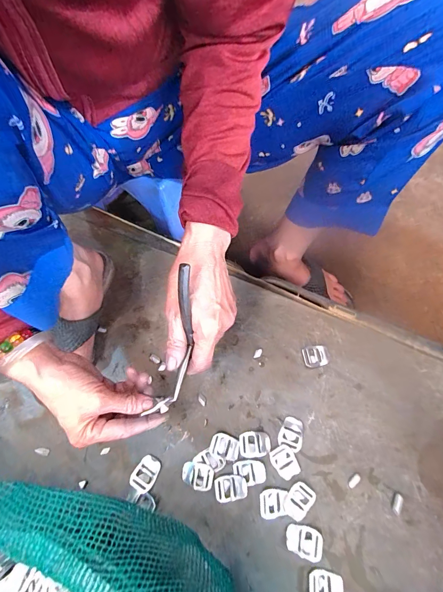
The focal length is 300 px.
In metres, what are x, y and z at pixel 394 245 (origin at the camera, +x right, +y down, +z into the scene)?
(0.369, -0.107, 0.642)

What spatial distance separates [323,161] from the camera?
385 millimetres

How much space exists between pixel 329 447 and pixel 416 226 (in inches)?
20.99

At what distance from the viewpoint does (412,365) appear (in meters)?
0.423

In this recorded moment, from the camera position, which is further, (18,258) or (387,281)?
(387,281)

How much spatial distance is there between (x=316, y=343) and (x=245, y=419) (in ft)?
0.477

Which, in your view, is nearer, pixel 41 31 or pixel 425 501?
pixel 41 31

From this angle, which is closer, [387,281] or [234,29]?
[234,29]

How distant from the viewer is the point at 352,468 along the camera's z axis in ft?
1.237

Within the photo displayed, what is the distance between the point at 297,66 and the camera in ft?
1.002

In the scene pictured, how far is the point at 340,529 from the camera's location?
1.166 feet

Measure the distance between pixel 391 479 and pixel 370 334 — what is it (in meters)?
0.184

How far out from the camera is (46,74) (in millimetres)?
208

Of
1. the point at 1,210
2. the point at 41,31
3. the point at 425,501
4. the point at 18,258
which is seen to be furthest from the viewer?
the point at 425,501

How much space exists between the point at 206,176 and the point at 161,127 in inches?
6.24

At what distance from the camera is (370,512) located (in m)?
0.360

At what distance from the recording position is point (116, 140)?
364 millimetres

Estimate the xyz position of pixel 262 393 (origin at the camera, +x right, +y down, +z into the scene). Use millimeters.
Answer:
(57, 133, 413)

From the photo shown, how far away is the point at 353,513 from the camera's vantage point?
361mm

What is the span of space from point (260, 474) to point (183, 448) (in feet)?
0.333

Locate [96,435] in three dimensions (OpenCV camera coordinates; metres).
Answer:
(-0.119, 0.132, 0.286)

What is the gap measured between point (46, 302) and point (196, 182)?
0.626 feet

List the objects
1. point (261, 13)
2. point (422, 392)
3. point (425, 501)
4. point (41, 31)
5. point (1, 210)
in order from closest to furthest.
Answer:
point (41, 31)
point (1, 210)
point (261, 13)
point (425, 501)
point (422, 392)
